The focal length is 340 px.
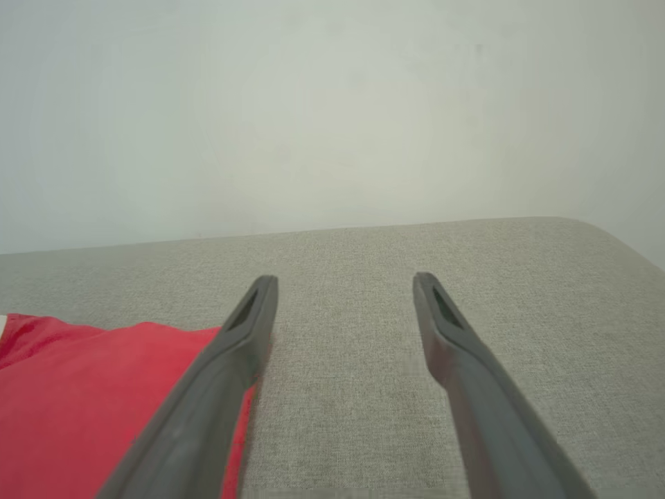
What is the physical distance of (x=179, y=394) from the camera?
6.9 cm

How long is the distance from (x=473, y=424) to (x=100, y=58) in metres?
0.68

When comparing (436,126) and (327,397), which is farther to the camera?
(436,126)

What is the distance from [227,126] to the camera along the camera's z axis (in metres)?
0.57

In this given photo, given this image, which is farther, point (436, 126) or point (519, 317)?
point (436, 126)

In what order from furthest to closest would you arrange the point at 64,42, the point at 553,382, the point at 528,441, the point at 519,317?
the point at 64,42 > the point at 519,317 > the point at 553,382 > the point at 528,441

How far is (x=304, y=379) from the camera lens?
230 millimetres

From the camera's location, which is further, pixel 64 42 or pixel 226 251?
pixel 64 42

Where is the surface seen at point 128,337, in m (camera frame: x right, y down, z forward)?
(-0.147, 0.064, 0.252)

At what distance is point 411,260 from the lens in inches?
13.80

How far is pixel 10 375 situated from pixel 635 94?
79.8 centimetres

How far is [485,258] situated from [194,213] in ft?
1.66

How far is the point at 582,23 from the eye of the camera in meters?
0.46

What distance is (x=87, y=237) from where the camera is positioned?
2.214 feet

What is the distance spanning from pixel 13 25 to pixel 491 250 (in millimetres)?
734

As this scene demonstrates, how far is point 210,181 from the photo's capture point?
0.61 metres

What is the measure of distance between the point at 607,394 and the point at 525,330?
0.218 feet

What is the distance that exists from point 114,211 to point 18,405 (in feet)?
1.70

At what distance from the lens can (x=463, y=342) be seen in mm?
80

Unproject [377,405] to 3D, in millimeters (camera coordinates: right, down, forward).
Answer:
(29, 98, 208)

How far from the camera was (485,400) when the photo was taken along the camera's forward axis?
0.07 metres

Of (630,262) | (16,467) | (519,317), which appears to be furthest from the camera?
(630,262)

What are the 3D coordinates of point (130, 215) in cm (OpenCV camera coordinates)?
(-36.4, -6.1, 64.9)
